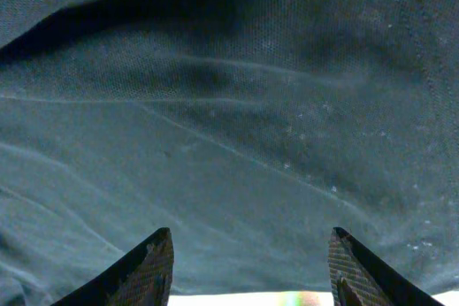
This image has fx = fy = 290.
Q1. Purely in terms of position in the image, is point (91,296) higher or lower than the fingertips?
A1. lower

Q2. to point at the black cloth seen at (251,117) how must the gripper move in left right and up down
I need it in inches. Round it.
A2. right: 0 inches and up: 1 inch

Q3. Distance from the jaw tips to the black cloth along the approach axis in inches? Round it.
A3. 2 inches

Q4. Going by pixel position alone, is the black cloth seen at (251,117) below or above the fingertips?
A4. above

